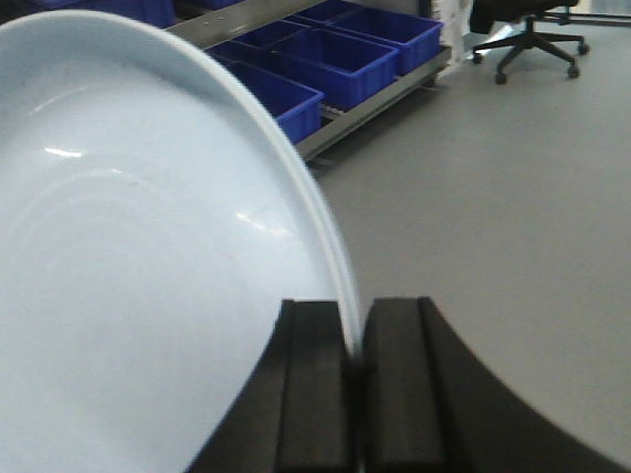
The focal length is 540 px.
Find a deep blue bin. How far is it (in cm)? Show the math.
Pixel: (369, 70)
Opposite edges: (275, 53), (389, 84)
Span in the image = √((389 - 275)² + (84 - 53)²) = 118 px
Physical span ≈ 50.3 cm
Distance from the camera = focal length × physical span / span in the image = 540 × 50.3 / 118 = 230.2 cm
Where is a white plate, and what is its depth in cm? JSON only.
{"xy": [162, 213], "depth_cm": 19.4}
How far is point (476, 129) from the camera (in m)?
2.403
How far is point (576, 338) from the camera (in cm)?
137.4
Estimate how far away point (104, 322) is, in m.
0.201
